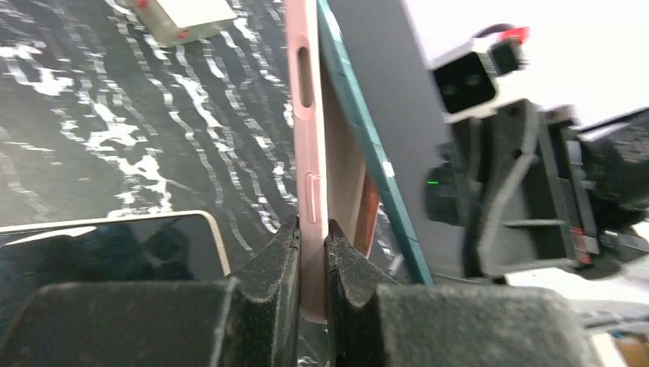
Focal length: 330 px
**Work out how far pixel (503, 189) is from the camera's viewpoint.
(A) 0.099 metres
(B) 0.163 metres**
(B) 0.163 metres

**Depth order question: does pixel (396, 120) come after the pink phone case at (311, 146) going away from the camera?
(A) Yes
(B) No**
(A) Yes

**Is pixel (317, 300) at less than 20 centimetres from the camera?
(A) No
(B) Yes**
(B) Yes

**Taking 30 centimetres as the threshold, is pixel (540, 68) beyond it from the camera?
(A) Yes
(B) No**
(A) Yes

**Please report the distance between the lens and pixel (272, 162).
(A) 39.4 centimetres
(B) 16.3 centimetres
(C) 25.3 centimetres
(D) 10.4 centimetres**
(A) 39.4 centimetres

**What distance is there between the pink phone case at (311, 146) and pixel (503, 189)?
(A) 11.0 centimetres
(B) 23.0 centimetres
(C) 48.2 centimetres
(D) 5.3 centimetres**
(A) 11.0 centimetres

